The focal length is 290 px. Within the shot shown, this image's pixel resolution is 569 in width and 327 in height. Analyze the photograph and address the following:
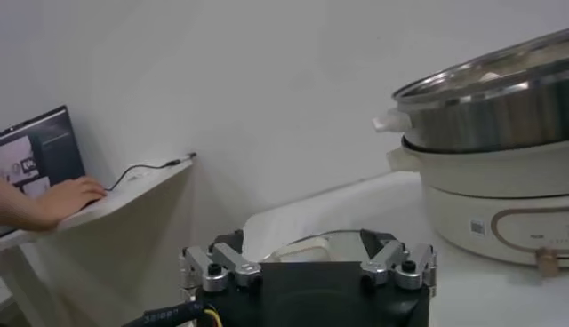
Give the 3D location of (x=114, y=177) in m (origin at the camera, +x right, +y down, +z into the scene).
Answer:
(-0.523, 0.033, 0.877)

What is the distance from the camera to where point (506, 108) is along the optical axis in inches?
10.48

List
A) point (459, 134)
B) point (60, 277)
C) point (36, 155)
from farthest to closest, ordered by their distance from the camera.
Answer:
point (60, 277) > point (36, 155) > point (459, 134)

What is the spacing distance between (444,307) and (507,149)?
0.178m

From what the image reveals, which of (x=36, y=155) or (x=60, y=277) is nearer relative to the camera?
(x=36, y=155)

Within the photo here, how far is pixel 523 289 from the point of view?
0.300 m

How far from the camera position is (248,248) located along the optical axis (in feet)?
2.049

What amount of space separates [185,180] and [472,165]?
2.387 feet

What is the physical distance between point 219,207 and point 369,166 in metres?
0.437

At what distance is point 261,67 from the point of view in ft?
2.404

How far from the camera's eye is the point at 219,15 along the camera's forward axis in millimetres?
718

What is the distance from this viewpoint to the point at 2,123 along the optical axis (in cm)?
89.3

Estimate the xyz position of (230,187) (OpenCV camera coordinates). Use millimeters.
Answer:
(-160, 59, 828)

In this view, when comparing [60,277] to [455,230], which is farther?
[60,277]

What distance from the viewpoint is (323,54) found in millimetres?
703

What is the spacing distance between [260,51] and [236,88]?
0.111 meters

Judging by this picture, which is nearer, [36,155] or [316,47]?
[316,47]

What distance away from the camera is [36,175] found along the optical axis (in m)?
0.850

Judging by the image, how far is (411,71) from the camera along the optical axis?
68.2cm

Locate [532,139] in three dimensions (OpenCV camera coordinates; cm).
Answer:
(22.4, -2.5, 26.3)

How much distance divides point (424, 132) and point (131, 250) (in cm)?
94.0

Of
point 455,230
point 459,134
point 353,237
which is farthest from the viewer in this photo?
point 353,237

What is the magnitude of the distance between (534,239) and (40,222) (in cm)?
71.0
